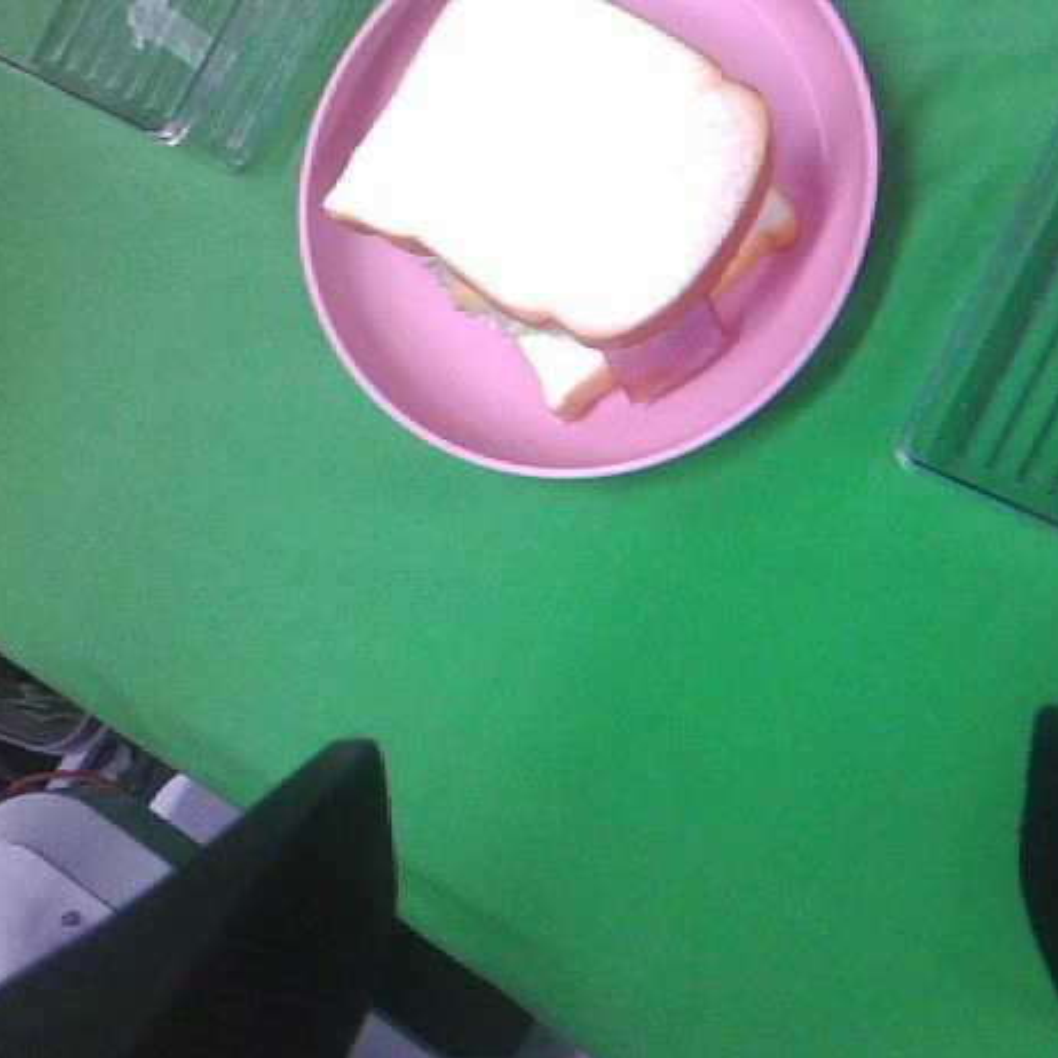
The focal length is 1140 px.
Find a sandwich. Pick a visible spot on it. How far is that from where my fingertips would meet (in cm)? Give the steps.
Where the fingertips would meet: at (687, 805), depth ≈ 12.0 cm
Sandwich: at (559, 154), depth ≈ 37.8 cm
Ahead = object depth - fingertip depth = 37.8 - 12.0 = 25.8 cm
Right of the fingertips ≈ -4.2 cm
Down from the fingertips ≈ -14.8 cm
Straight-line distance = sqrt(ahead^2 + right^2 + down^2) = sqrt(25.8^2 + (-4.2)^2 + (-14.8)^2) = 30.0 cm
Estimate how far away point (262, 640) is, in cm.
43.9
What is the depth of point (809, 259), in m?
0.410
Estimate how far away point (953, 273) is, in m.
0.400
